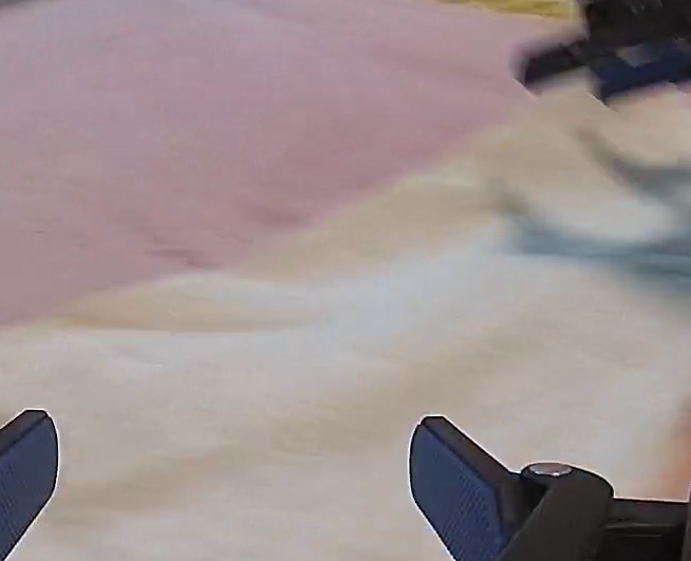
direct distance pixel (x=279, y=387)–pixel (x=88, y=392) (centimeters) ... 5.8
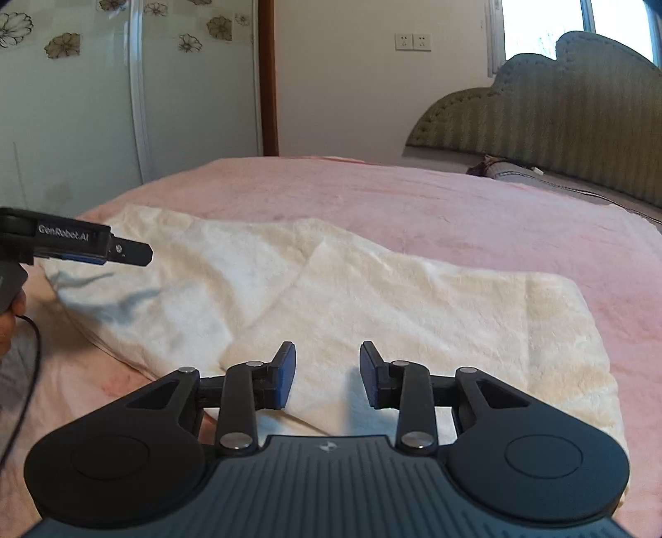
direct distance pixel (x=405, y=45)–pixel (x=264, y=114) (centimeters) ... 81.0
